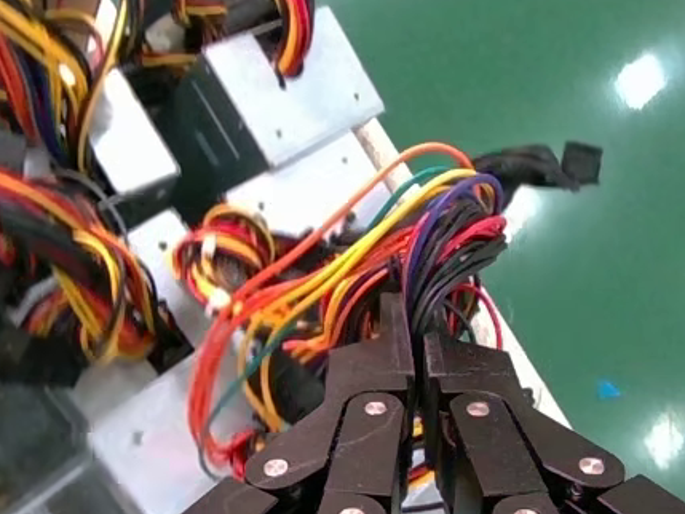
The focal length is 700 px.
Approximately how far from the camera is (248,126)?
345 mm

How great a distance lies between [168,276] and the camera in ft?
1.01

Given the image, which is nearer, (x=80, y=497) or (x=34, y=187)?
(x=34, y=187)

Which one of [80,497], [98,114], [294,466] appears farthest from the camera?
[80,497]

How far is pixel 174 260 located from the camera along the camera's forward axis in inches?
11.88

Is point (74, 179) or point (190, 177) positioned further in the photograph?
point (190, 177)

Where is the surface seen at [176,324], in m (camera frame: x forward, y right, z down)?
(0.309, -0.073, 0.030)

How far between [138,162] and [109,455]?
0.425 ft

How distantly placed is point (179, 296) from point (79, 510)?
178mm

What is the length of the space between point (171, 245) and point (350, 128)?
0.12 m

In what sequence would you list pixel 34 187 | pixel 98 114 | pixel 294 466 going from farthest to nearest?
pixel 98 114
pixel 34 187
pixel 294 466

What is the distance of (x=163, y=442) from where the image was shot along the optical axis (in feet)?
0.90

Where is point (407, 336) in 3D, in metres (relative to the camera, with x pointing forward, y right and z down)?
(0.145, 0.014, 0.017)

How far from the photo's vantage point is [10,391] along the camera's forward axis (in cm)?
40.4

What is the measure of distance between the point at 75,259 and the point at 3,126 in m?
0.09

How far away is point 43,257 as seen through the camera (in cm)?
23.8

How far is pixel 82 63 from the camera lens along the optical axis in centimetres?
26.3

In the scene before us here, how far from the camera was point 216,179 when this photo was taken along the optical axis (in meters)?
0.39

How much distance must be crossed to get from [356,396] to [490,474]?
0.101 feet

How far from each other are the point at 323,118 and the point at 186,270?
0.385 ft

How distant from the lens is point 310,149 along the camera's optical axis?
362 mm

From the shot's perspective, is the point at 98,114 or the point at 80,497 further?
the point at 80,497

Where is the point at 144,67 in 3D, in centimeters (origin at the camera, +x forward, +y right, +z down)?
(38.1, -10.5, -9.9)
